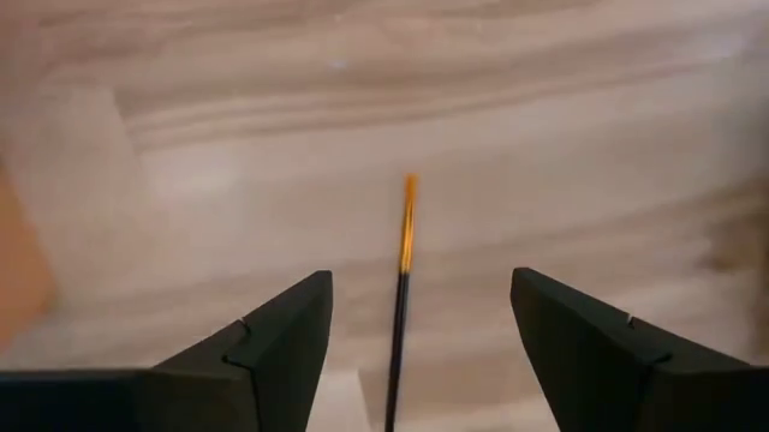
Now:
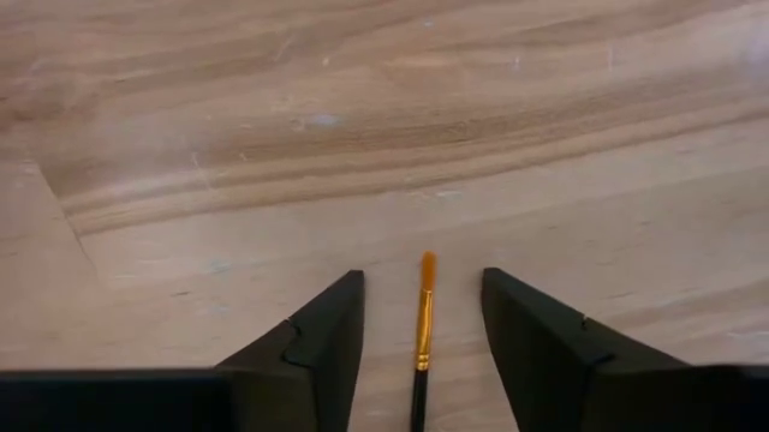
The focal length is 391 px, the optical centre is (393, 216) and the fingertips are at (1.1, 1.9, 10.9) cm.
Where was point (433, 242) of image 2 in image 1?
[415, 166]
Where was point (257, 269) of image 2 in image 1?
[278, 184]
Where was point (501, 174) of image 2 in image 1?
[468, 112]
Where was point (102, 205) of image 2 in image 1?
[159, 127]
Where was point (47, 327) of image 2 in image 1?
[109, 225]
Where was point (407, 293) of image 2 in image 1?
[393, 208]
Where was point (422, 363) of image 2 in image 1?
[404, 267]
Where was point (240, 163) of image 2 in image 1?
[269, 97]
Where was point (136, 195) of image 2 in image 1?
[186, 119]
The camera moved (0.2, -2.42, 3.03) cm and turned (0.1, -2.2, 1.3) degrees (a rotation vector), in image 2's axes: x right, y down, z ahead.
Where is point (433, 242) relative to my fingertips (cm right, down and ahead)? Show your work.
In image 1: (415, 166)
Lens distortion: small
With the camera's turn undone = (415, 166) rotated by (-0.1, 2.2, -1.3) degrees = (429, 166)
Disparity in y = 166 - 242 = -76 px
Pixels from centre = 166 - 216 = -50 px
Depth = (focal length * move down - pixels from centre * move ahead) / disparity = (391 * (-2.42) - (-50) * 3.03) / (-76) = (-946.22 - (-151.5)) / (-76) = -794.72 / (-76) = 10.5 cm
Right of the camera = (x - centre x) * depth / focal length = (433 - 393) * 10.5 / 391 = 1.1 cm
Down from the camera = (y - centre y) * depth / focal length = (242 - 216) * 10.5 / 391 = 0.7 cm
From the fingertips = (right, down, depth) - fingertips = (1.1, 0.7, 10.5) - (1.1, 1.9, 10.9) = (0.0, -1.2, -0.4) cm
Between the fingers? maybe
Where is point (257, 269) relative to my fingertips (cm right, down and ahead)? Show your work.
In image 1: (278, 184)
Lens distortion: small
With the camera's turn undone = (278, 184) rotated by (-0.1, 2.2, -1.3) degrees = (293, 187)
Disparity in y = 187 - 269 = -82 px
Pixels from centre = 187 - 216 = -29 px
Depth = (focal length * move down - pixels from centre * move ahead) / disparity = (391 * (-2.42) - (-29) * 3.03) / (-82) = (-946.22 - (-87.87)) / (-82) = -858.35 / (-82) = 10.5 cm
Right of the camera = (x - centre x) * depth / focal length = (257 - 393) * 10.5 / 391 = -3.7 cm
Down from the camera = (y - centre y) * depth / focal length = (269 - 216) * 10.5 / 391 = 1.4 cm
From the fingertips = (right, down, depth) - fingertips = (-3.7, 1.4, 10.5) - (1.1, 1.9, 10.9) = (-4.8, -0.5, -0.4) cm
Between the fingers? maybe
